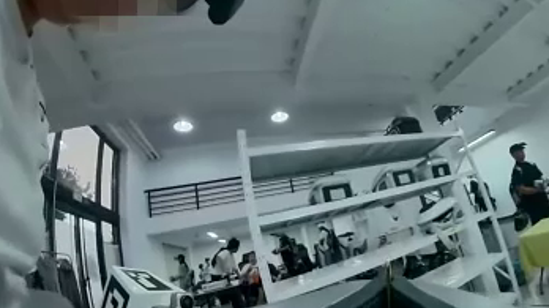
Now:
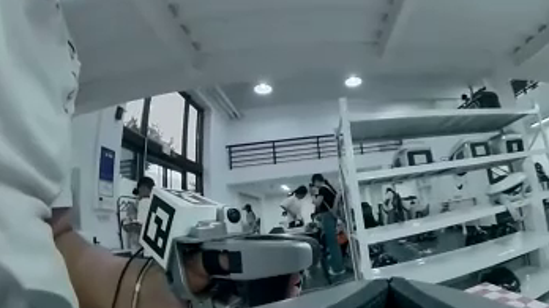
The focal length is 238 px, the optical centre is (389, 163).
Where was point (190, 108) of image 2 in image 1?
[104, 147]
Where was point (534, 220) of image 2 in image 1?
[472, 244]
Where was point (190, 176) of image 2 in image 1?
[105, 225]
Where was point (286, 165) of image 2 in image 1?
[211, 209]
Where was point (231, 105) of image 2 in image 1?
[148, 144]
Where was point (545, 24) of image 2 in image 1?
[463, 48]
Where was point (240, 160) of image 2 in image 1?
[161, 206]
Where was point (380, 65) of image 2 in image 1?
[295, 95]
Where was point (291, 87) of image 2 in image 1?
[212, 124]
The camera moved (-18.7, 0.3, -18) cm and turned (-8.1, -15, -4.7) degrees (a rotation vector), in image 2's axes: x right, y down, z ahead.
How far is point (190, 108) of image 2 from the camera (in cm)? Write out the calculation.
Match in image 1: (104, 147)
Lens distortion: too large to triangulate
Depth by eye ≈ 545.9 cm
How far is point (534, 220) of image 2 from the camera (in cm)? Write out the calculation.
Match in image 1: (472, 244)
Lens distortion: too large to triangulate
Depth by eye ≈ 244.5 cm
